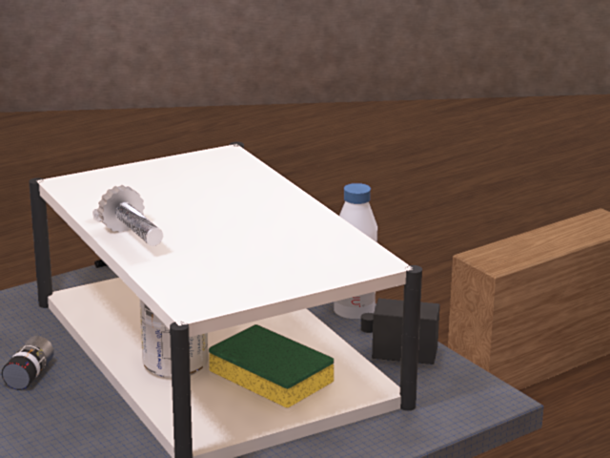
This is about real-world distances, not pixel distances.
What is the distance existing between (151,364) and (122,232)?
0.14m

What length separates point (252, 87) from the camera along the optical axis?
474.3 centimetres

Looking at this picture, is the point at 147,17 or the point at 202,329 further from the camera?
the point at 147,17

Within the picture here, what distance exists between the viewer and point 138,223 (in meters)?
1.39

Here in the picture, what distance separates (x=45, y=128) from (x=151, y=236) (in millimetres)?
3257

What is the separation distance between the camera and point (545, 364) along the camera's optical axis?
3.05 m

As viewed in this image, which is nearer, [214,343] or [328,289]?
[328,289]

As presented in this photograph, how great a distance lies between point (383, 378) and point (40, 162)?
296.1 cm

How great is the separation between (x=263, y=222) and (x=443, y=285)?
2.08 metres

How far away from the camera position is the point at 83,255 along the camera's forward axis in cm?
365.2

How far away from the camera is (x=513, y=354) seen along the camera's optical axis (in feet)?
9.76

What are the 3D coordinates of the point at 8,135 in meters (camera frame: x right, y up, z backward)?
(-0.960, 0.303, -4.478)

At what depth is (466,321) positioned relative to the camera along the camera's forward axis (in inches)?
116.89

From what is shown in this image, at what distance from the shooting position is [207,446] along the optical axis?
1.34 m

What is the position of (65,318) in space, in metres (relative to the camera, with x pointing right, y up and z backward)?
(-0.273, -0.101, -1.578)

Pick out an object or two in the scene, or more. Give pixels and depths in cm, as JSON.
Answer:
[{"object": "box", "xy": [392, 331], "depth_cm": 150.7}, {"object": "battery", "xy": [28, 363], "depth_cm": 145.3}]

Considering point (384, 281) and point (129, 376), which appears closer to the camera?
point (384, 281)

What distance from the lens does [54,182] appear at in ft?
5.15
